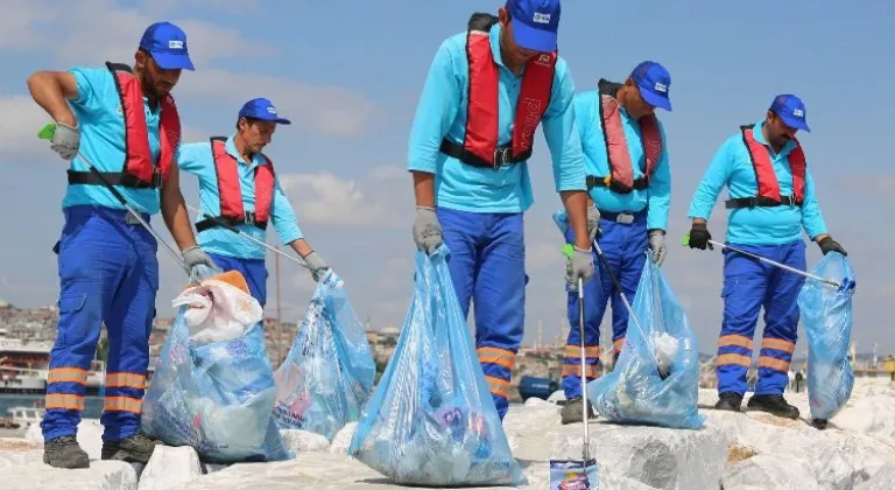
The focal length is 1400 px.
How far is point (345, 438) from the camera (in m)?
6.287
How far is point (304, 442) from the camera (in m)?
6.305
